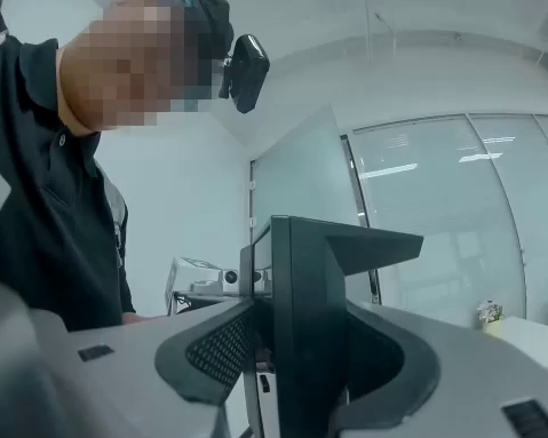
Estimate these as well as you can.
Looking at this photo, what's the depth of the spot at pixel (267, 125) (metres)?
1.573 m, roughly.
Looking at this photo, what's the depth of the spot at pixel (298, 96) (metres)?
1.506 m, roughly.
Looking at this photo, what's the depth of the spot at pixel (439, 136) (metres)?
0.899 m, roughly.
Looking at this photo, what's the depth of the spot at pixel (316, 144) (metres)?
1.318 m, roughly.
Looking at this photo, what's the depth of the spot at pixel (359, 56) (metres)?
1.293 m, roughly.
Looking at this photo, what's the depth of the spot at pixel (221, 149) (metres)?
1.231 m, roughly.
